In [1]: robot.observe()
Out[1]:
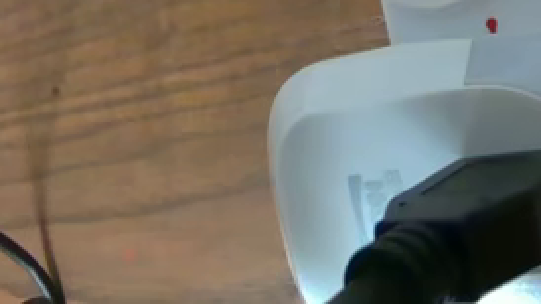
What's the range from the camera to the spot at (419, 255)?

5.4 cm.

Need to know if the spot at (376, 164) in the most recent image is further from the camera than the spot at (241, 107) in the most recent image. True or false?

False.

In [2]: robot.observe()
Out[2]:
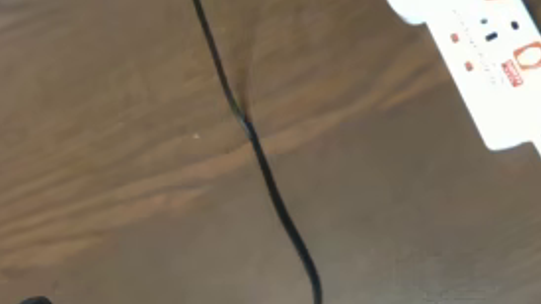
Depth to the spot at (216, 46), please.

51.7 cm.

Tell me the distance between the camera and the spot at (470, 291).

42.7 cm.

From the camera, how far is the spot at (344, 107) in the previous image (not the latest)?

9.7 cm.

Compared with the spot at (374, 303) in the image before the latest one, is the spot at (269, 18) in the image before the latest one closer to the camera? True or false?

False.

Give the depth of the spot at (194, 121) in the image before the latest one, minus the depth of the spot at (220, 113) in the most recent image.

-32.3 cm.

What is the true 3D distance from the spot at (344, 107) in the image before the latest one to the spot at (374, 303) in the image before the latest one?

5.1 cm.

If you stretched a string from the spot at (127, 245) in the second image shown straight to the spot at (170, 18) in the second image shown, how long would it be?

18.5 cm.

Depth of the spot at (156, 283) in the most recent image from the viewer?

52.3 cm.

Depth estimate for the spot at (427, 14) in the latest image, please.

41.4 cm.

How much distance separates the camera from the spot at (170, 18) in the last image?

53.5 cm.

